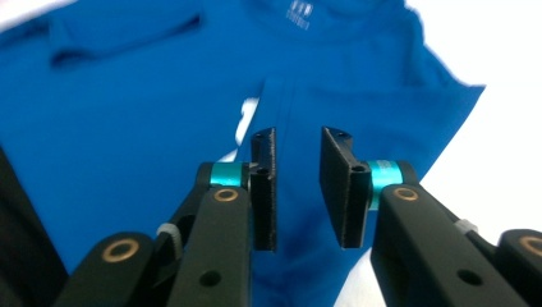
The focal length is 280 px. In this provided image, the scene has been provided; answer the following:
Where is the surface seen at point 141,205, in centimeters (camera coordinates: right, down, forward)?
(-6.9, 2.8, 14.9)

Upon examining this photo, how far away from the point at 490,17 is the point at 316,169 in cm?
16.5

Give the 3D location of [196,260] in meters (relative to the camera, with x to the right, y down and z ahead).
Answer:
(-0.014, 0.020, 0.051)

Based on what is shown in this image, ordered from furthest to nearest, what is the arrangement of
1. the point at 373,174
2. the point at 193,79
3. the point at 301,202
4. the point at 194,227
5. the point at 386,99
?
the point at 193,79
the point at 386,99
the point at 301,202
the point at 373,174
the point at 194,227

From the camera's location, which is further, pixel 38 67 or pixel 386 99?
pixel 38 67

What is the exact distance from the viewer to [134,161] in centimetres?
16.3

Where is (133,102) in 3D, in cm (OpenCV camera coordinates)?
(-9.0, -3.3, 18.1)

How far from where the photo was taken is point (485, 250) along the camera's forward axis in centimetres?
6.1

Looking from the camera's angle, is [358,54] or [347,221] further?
[358,54]

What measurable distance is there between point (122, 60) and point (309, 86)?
0.453 ft

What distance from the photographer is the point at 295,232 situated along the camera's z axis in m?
0.125

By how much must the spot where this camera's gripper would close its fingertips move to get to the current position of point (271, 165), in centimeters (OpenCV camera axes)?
(-0.9, -0.3, -2.9)

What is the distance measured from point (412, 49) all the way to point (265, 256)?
0.484 ft

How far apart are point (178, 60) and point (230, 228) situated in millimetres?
168

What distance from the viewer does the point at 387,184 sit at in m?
0.079

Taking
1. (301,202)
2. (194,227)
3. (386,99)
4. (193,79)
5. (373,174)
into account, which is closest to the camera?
(194,227)

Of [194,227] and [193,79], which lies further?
[193,79]

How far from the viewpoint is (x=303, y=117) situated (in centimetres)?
16.3

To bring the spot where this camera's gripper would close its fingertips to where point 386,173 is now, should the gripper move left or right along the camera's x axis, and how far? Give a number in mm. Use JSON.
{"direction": "right", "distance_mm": 25}

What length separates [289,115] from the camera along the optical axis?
16.4cm

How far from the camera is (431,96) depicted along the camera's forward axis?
0.508 ft

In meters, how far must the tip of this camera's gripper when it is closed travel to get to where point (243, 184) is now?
0.035

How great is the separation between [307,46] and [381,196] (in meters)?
0.142

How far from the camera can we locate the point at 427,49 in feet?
0.553

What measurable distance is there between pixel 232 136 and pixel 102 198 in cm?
8.0

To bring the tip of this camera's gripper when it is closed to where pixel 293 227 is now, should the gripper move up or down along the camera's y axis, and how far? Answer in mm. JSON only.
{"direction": "down", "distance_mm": 28}

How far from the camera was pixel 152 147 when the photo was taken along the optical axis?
0.166 meters
